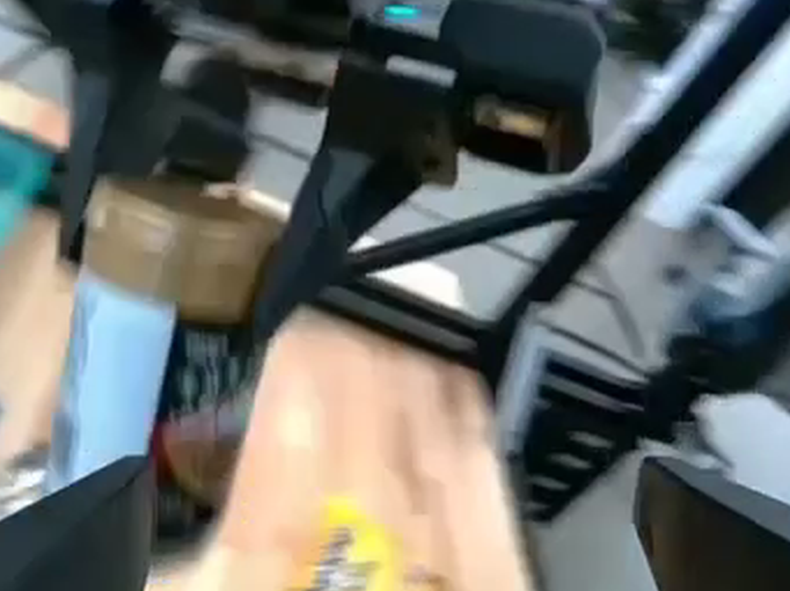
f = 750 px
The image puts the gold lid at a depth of 0.190 m.
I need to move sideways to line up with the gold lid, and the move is 0.049 m left.
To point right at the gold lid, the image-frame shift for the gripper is up.
